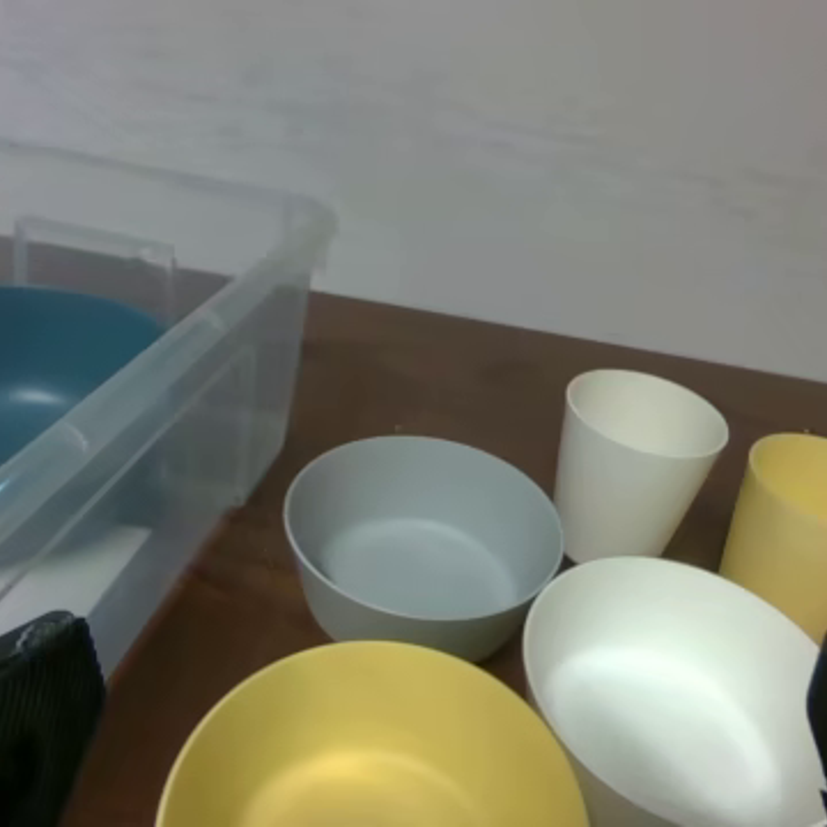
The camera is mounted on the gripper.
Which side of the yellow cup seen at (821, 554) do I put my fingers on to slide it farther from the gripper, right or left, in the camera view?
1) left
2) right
1
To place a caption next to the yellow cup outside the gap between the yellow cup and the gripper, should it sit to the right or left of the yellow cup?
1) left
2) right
2
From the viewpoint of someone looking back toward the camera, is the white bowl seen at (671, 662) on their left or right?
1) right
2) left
2
